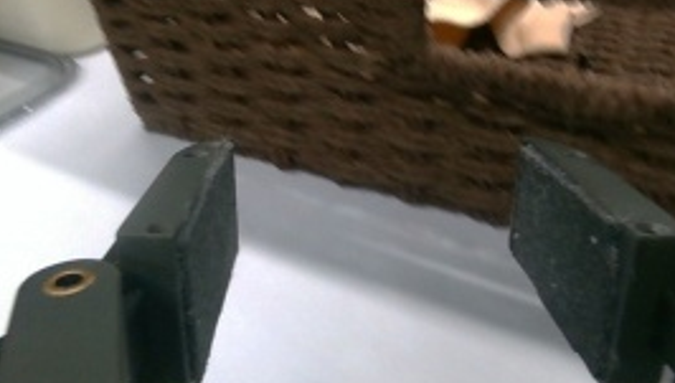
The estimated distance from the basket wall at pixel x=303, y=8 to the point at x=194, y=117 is 3 in.
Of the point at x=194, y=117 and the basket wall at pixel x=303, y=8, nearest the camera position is the basket wall at pixel x=303, y=8.
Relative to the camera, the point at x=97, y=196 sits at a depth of 9 in.
